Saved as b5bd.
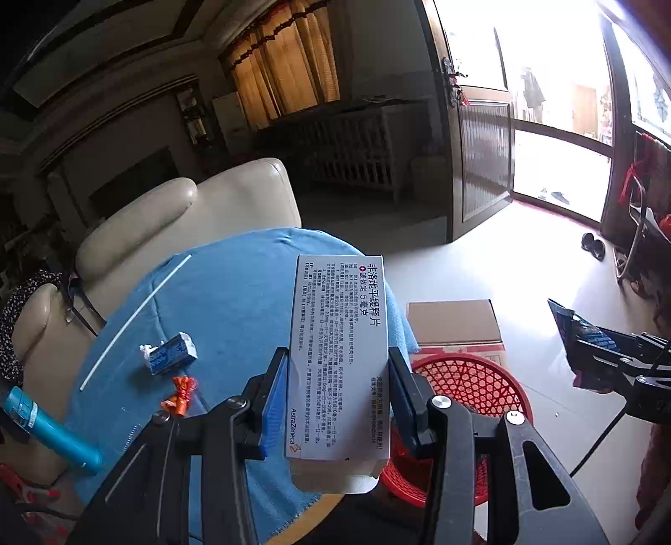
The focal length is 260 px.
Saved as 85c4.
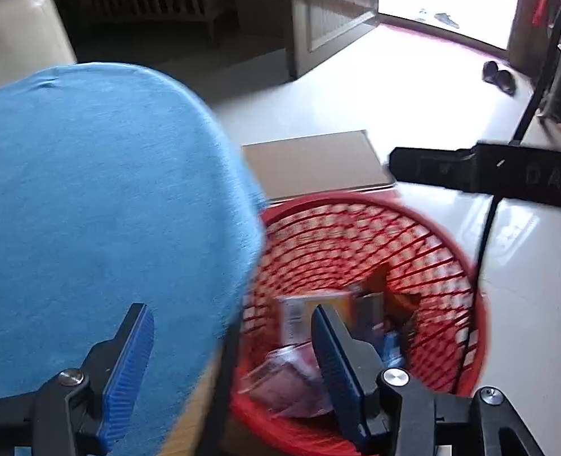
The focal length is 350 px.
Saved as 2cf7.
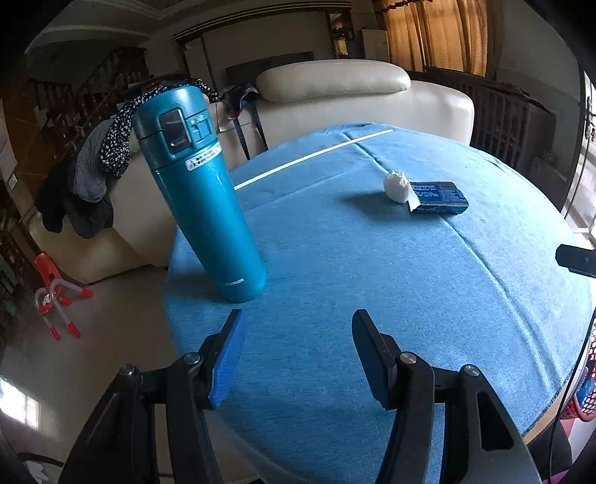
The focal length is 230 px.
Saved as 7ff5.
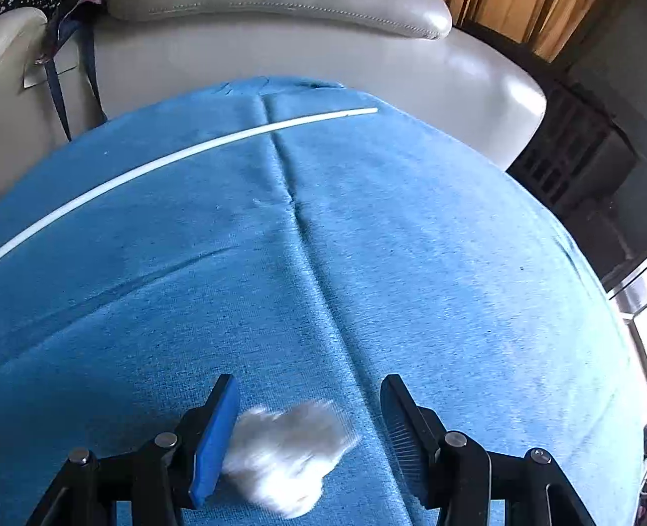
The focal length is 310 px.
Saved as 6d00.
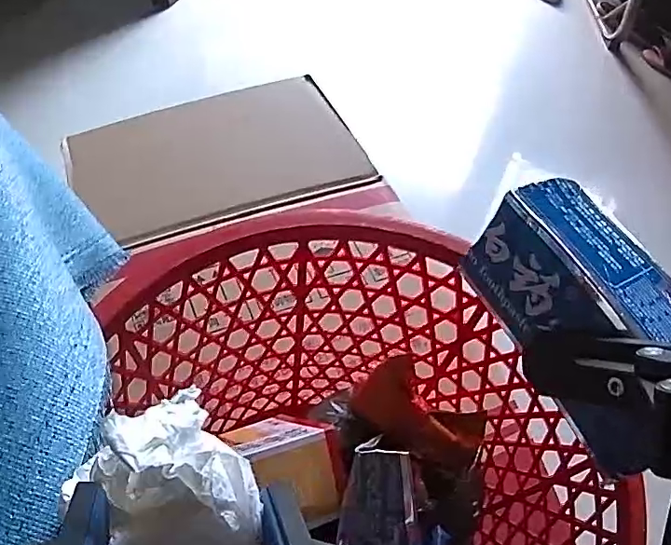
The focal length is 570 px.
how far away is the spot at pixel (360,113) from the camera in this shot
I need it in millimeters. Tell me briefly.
Somewhere near 1151 mm.
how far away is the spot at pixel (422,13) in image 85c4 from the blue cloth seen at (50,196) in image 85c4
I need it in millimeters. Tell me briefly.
roughly 2608 mm
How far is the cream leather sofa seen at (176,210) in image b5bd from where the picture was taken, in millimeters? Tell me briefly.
Its depth is about 707 mm.
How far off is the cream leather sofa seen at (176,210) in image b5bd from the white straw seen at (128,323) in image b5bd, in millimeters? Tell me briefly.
That's roughly 397 mm.
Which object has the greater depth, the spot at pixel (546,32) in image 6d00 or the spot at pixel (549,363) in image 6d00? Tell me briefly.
That's the spot at pixel (546,32) in image 6d00.
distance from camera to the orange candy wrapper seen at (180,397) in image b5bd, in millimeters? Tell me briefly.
About 320 mm.
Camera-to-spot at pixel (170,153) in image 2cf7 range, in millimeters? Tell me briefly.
That's 128 mm.
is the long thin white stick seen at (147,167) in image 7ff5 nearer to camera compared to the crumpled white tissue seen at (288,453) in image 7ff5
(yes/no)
No.
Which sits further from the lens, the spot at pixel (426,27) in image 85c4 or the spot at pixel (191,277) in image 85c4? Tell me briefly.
The spot at pixel (426,27) in image 85c4, it's more distant.
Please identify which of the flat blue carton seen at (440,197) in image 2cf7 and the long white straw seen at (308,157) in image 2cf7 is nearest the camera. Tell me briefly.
Should be the flat blue carton.
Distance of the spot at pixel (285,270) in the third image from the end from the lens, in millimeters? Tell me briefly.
Approximately 283 mm.
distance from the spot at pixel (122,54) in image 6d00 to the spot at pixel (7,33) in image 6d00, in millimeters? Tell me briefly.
It's about 380 mm.
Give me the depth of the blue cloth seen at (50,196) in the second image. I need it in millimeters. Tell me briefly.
It's about 283 mm away.
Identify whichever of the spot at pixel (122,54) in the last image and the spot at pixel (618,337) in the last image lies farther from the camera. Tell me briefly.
Probably the spot at pixel (122,54) in the last image.
